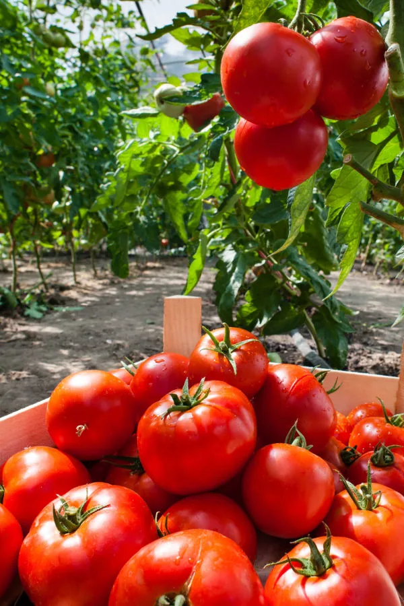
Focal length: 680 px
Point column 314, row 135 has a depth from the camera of 414 millimeters.
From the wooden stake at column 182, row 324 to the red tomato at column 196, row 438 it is 262 millimeters.
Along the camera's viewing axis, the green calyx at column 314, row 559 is 406 millimeters out.
